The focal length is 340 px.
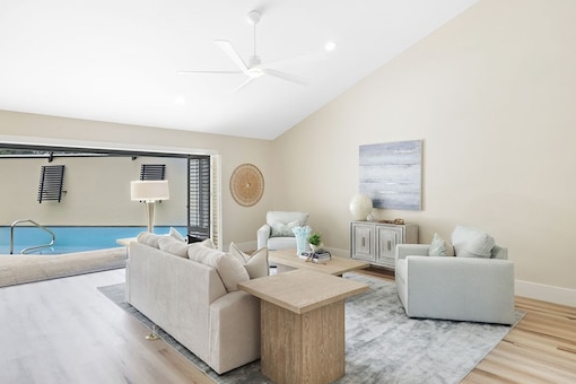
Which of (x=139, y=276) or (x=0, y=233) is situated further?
(x=0, y=233)

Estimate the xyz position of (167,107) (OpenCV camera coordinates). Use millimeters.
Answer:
(-1839, -1279, 5051)

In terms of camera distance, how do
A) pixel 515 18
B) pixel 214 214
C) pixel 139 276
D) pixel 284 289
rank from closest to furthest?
pixel 284 289
pixel 139 276
pixel 515 18
pixel 214 214

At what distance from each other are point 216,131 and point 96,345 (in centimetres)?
430

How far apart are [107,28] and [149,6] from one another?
0.51 meters

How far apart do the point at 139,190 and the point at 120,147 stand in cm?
83

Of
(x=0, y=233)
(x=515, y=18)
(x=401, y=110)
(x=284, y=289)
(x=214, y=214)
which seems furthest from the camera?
(x=0, y=233)

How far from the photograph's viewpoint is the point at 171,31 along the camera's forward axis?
11.4ft

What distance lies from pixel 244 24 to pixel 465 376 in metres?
3.75

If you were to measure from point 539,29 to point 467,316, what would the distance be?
3362 millimetres

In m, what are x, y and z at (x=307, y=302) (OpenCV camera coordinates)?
(0.11, 0.66, 2.06)

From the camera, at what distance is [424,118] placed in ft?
16.8

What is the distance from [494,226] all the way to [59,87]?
567 centimetres

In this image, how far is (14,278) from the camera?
15.2 feet

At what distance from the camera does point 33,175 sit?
9.75 metres

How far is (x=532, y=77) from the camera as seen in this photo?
13.7 ft

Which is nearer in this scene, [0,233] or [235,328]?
[235,328]

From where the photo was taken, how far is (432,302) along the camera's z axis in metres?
3.49

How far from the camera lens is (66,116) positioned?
4624 mm

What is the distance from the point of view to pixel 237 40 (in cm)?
387

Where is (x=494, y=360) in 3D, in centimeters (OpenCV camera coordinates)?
(159, 131, 276)

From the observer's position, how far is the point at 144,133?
5472 mm

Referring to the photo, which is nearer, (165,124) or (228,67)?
(228,67)
